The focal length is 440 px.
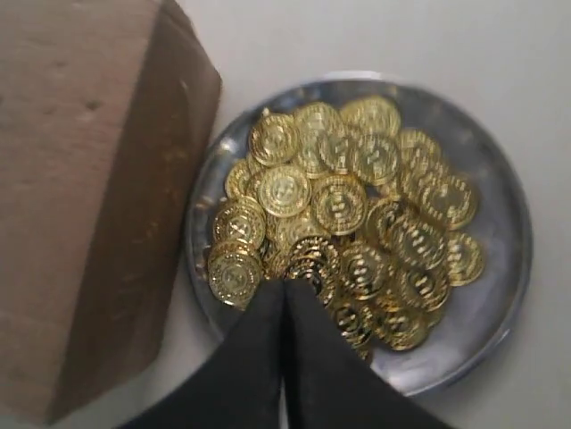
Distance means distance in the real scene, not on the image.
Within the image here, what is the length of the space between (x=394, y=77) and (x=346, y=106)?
3.5cm

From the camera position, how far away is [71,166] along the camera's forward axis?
0.189 m

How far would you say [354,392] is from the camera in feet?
0.222

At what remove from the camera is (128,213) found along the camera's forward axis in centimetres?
20.9

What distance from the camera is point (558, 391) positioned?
0.807 ft

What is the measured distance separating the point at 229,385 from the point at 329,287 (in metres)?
0.196

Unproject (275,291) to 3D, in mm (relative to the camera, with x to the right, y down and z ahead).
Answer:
(-2, 23, 106)

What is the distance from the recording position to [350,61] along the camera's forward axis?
0.282 meters

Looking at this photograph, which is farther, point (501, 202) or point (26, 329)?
point (501, 202)

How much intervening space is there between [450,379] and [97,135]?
219 mm

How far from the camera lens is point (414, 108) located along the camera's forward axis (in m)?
0.272

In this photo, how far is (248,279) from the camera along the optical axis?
0.267 metres

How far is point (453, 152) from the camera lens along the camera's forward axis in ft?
0.877

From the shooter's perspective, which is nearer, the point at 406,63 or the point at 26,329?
the point at 26,329

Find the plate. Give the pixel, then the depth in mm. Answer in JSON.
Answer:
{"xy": [500, 268], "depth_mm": 253}

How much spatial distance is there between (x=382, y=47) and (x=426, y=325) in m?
0.173

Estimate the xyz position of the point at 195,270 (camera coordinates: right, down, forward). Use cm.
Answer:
(-5.4, 4.6, 26.9)

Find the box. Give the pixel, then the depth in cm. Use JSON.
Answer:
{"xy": [81, 197], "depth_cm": 18.7}

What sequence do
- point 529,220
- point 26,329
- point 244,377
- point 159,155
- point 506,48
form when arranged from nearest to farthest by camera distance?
point 244,377, point 26,329, point 159,155, point 529,220, point 506,48
